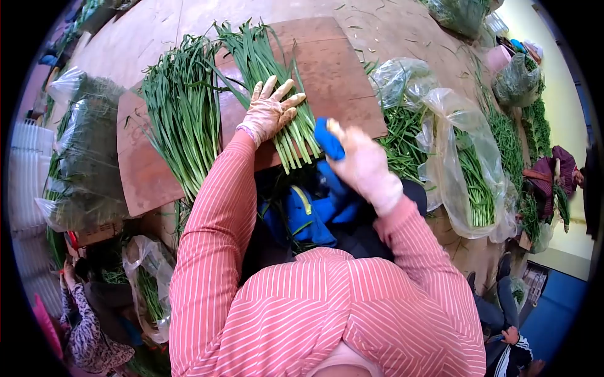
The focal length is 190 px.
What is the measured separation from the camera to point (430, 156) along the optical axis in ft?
1.888

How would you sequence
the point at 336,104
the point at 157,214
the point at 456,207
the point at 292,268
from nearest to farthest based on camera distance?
the point at 292,268, the point at 336,104, the point at 456,207, the point at 157,214

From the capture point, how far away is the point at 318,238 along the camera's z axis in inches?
21.12

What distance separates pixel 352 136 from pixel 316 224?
0.286m

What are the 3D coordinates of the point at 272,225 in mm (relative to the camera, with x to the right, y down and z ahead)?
(-95, 100, 557)

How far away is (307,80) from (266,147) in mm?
199

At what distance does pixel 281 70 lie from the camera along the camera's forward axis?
1.330 feet

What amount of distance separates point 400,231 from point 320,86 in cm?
38.0

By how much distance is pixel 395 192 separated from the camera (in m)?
0.273

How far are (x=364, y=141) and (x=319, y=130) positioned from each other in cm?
8.7

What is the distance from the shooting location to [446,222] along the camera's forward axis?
836 millimetres

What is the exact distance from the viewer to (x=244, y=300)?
190mm

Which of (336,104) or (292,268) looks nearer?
(292,268)

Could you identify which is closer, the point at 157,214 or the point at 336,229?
the point at 336,229

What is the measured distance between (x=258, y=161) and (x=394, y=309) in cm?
39.4

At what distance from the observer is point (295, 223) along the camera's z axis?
536mm

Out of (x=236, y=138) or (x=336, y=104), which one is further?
(x=336, y=104)

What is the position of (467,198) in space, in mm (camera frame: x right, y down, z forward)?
(645, 27, 561)

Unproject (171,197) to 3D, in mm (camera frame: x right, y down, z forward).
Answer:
(-343, 15, 410)

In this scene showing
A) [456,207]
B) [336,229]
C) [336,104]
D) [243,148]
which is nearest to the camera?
[243,148]

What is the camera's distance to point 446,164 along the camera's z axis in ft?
1.915

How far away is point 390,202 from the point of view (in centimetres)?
27.1

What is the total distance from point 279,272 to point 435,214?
3.093 ft
